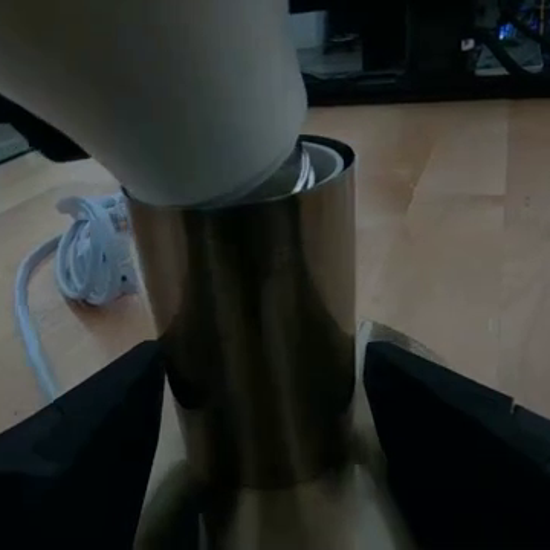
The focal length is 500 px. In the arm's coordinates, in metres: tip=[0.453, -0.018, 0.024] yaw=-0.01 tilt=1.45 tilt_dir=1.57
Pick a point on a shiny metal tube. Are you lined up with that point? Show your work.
Shiny metal tube: pixel (251, 336)
Spot straight below the gripper: (273, 469)
Offset right in the picture: about -0.002 m
Offset up in the picture: about -0.017 m (measured parallel to the ground, though from here the point appears above the landing spot)
Picture right, in the arm's axes = (cos(yaw), sin(yaw)) = (cos(-0.01), sin(-0.01)) = (1.000, -0.010)
Picture up, in the arm's axes = (-sin(yaw), cos(yaw)) = (0.010, 1.000)
Move = offset right * picture right + offset up * picture up = -0.002 * (1.000, -0.010) + (-0.017) * (0.010, 1.000) = (-0.002, -0.017) m
New position = tip + move = (0.453, -0.018) + (-0.002, -0.017) = (0.451, -0.035) m
Length of the move = sqrt((-0.002)^2 + (-0.017)^2) = 0.017 m
Lined up (within 0.02 m)? 0.017 < 0.02, so yes
